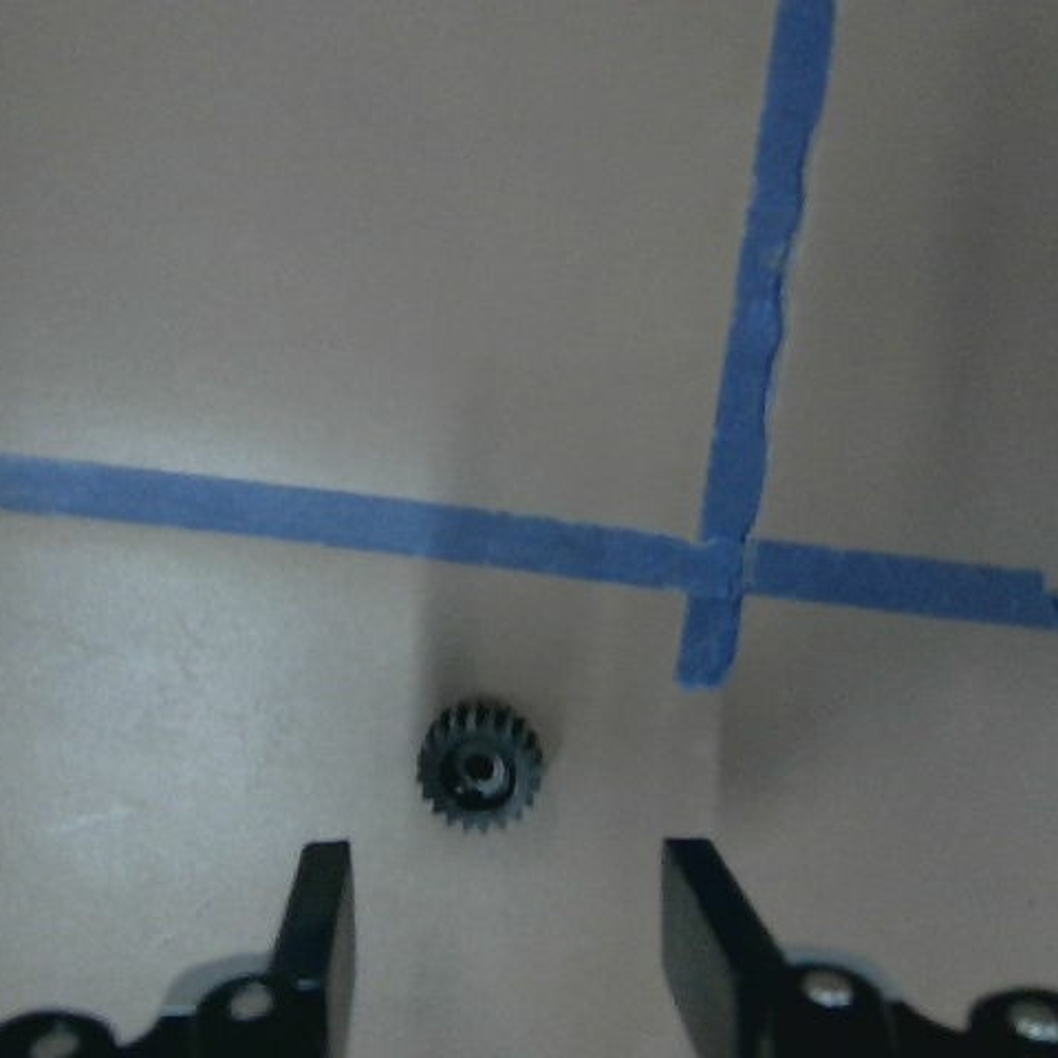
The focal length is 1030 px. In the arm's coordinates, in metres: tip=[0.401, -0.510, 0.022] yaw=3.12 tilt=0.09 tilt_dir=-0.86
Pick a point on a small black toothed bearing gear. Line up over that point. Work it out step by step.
Small black toothed bearing gear: at (479, 768)
Where the gripper would land: (504, 837)
Offset right in the picture ≈ -0.004 m
Offset up in the picture ≈ 0.014 m
Picture right, in the arm's axes = (cos(yaw), sin(yaw)) = (cos(3.12), sin(3.12)) = (-1.000, 0.022)
Picture up, in the arm's axes = (-sin(yaw), cos(yaw)) = (-0.022, -1.000)
Move = offset right × picture right + offset up × picture up = -0.004 × (-1.000, 0.022) + 0.014 × (-0.022, -1.000) = (0.004, -0.014) m
Target = tip + move = (0.401, -0.510) + (0.004, -0.014) = (0.405, -0.524) m
Distance to move = √(0.004² + (-0.014)²) = 0.015 m
Already lined up (within 0.02 m)? 0.015 < 0.02, so yes
